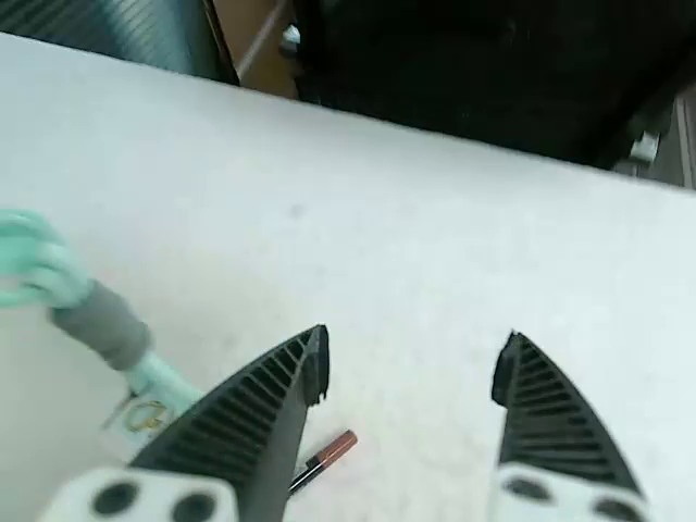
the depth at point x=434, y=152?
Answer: 17.3 in
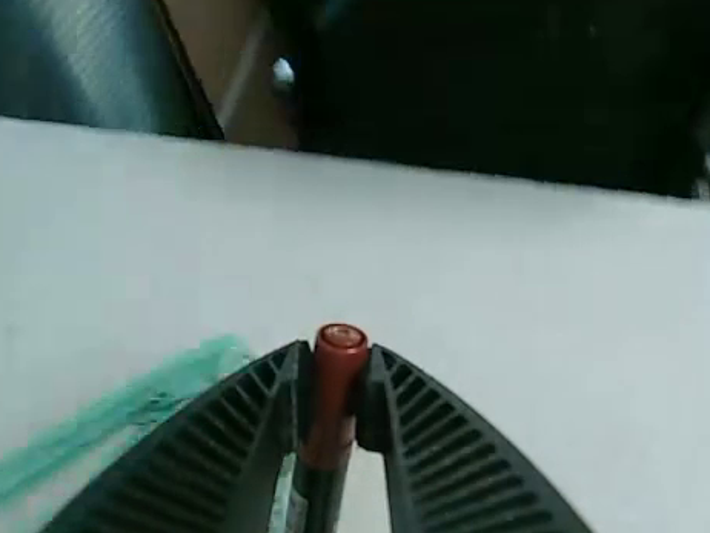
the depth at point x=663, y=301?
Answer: 18.0 in
